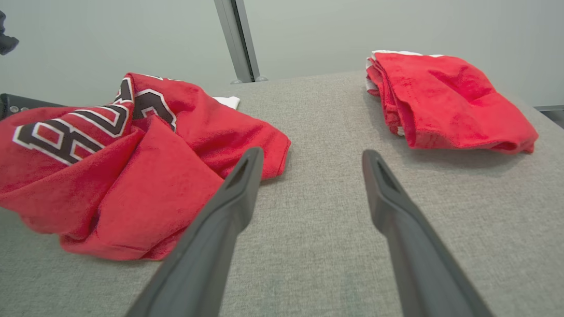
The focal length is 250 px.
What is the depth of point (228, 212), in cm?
7.5
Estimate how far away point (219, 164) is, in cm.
20.2
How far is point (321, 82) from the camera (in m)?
0.38
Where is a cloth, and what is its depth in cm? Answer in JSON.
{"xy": [108, 172], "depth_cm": 17.6}
